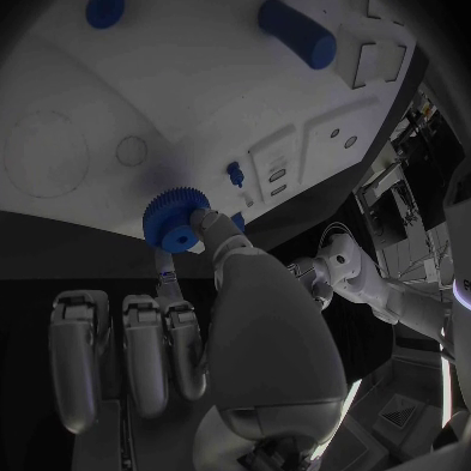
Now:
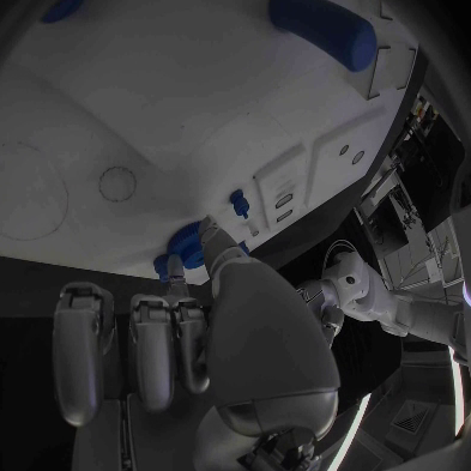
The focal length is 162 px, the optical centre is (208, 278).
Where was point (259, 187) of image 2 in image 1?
[253, 161]
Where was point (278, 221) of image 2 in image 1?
[272, 194]
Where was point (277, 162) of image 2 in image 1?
[270, 139]
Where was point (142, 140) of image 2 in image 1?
[156, 116]
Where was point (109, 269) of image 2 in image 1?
[117, 229]
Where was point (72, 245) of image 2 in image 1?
[87, 204]
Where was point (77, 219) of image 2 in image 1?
[94, 180]
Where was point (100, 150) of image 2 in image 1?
[120, 122]
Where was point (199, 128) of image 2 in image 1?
[201, 109]
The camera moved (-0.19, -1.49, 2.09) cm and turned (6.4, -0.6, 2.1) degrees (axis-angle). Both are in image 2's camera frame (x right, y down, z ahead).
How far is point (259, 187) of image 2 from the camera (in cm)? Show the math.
In image 1: (253, 161)
Lens distortion: too large to triangulate
Estimated depth: about 13.4 cm
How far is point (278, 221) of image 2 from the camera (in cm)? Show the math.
In image 1: (272, 194)
Lens distortion: too large to triangulate
Estimated depth: about 20.9 cm
